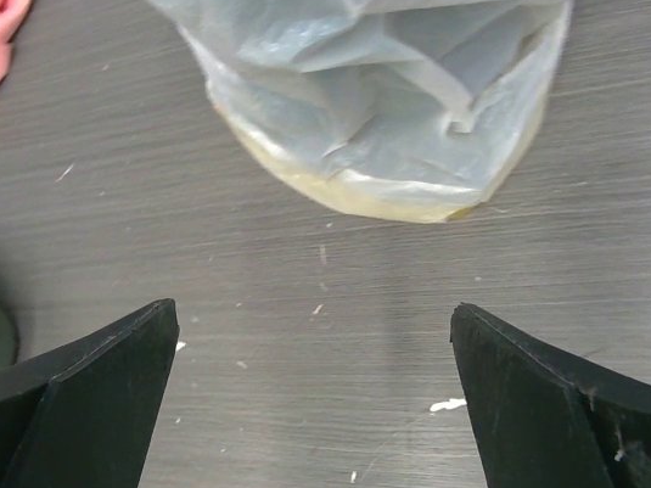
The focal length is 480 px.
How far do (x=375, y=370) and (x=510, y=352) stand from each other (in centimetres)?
26.7

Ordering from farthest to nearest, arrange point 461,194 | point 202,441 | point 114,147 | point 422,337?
point 114,147 → point 202,441 → point 422,337 → point 461,194

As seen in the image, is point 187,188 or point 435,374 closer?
point 435,374

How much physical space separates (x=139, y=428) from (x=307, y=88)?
187 mm

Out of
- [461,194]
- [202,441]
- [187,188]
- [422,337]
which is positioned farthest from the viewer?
[187,188]

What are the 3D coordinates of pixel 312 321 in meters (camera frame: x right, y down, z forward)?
(-0.011, 0.063, 0.384)

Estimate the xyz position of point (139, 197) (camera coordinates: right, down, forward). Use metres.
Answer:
(-0.183, -0.045, 0.467)

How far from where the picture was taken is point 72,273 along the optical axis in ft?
1.560

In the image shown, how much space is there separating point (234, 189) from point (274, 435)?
0.700 feet

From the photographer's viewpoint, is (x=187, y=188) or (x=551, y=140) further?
(x=187, y=188)

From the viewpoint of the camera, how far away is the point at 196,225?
0.439 m

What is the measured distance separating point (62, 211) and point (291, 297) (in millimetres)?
280

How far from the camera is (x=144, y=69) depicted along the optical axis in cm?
49.8

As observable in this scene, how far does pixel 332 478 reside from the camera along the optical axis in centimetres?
35.4

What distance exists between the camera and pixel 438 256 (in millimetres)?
362

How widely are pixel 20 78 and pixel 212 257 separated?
1.186 ft

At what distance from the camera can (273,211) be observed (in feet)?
1.362

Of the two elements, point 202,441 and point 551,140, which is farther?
point 202,441

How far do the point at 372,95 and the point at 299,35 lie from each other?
0.380ft

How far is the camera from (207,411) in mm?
398

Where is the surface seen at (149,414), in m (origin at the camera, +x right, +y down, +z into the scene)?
(-0.047, 0.045, 0.124)

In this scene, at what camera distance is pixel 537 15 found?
31.6 cm

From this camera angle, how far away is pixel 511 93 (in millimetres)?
324
